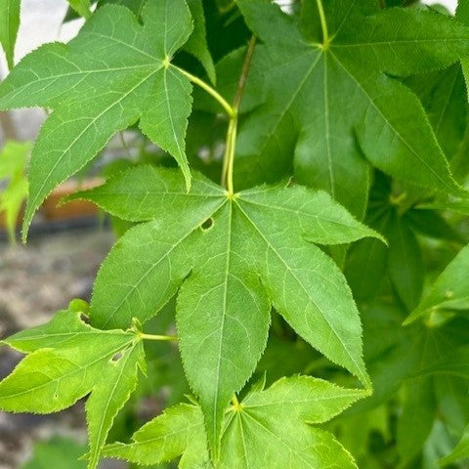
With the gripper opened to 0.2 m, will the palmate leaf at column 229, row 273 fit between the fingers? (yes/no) Yes.
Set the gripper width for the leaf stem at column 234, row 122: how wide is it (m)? About 0.002 m.
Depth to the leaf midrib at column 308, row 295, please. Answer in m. About 0.314 m.
